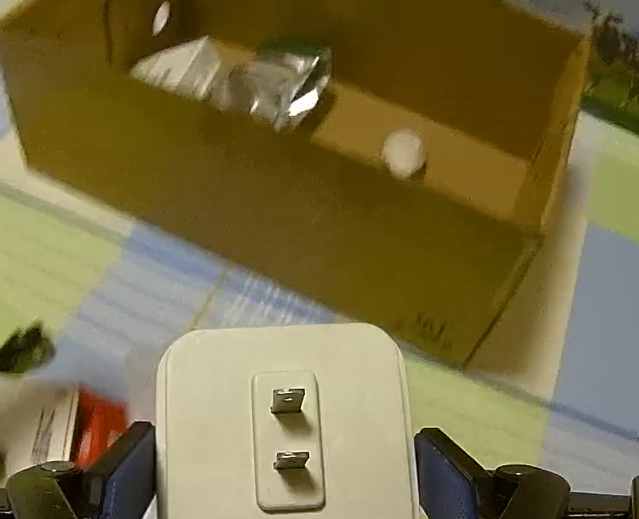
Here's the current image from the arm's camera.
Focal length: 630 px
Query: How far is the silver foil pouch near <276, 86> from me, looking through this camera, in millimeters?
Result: Approximately 462mm
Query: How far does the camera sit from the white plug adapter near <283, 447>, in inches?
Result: Approximately 4.8in
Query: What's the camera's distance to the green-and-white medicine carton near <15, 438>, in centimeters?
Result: Approximately 28.3cm
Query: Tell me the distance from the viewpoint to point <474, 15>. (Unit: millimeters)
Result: Approximately 424mm
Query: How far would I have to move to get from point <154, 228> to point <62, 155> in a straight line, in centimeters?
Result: Approximately 7.9cm
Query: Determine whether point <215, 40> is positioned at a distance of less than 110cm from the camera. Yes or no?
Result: Yes
